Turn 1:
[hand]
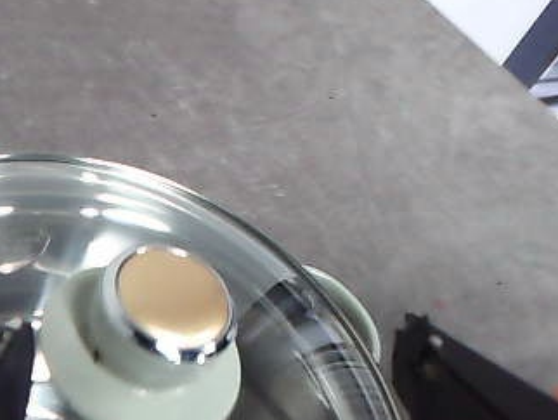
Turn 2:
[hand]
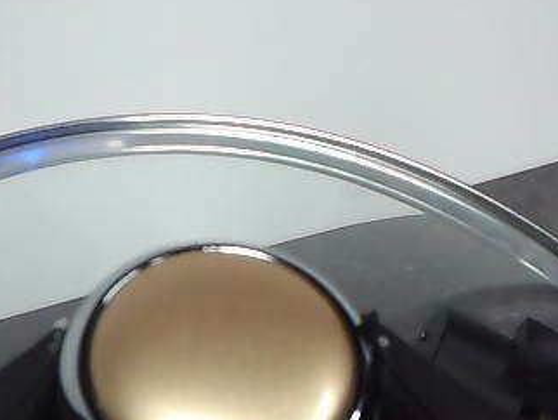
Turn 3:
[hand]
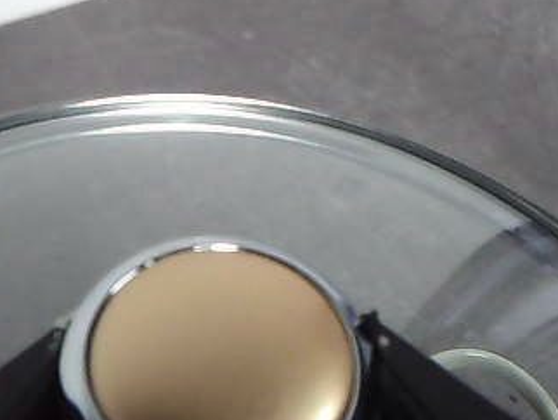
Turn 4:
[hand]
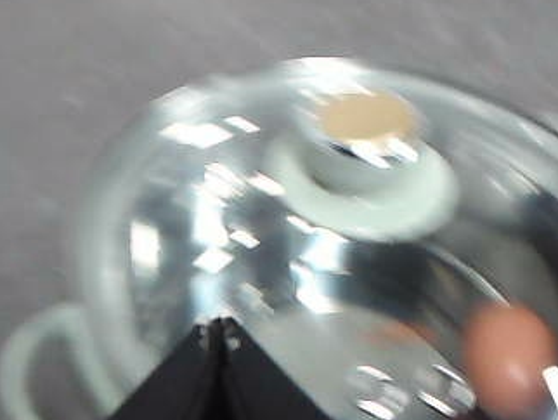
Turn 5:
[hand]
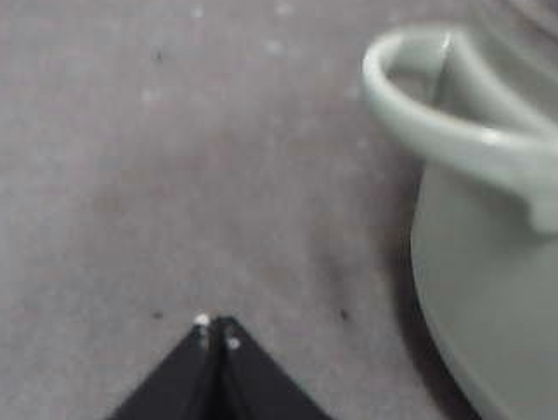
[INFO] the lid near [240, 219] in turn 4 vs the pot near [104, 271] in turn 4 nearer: the pot
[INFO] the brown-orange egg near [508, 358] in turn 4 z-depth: 34.7 cm
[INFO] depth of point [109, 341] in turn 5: 29.7 cm
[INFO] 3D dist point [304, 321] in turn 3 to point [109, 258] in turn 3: 9.2 cm
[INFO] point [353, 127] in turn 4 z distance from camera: 30.1 cm
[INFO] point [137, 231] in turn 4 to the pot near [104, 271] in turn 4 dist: 4.4 cm
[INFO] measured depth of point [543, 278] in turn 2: 20.3 cm
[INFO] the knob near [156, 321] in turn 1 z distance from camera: 24.3 cm
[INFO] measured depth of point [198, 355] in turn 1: 24.6 cm
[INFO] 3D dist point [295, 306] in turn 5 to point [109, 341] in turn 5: 7.5 cm
